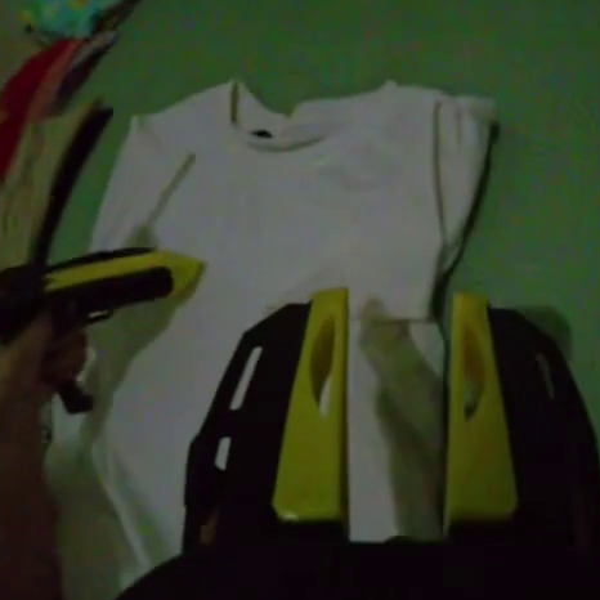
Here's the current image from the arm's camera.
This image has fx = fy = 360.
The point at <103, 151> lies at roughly 50.3 cm from the camera.
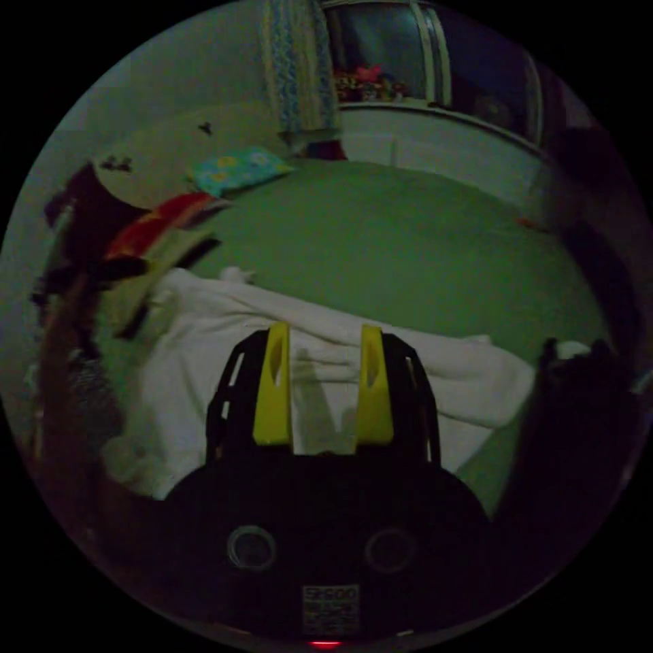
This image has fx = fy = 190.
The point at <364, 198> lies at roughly 47.8 cm from the camera.
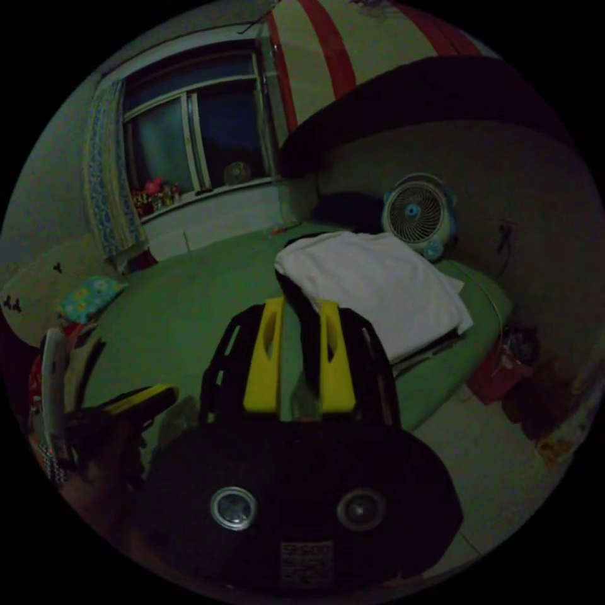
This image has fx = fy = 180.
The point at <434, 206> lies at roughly 43.4 cm from the camera.
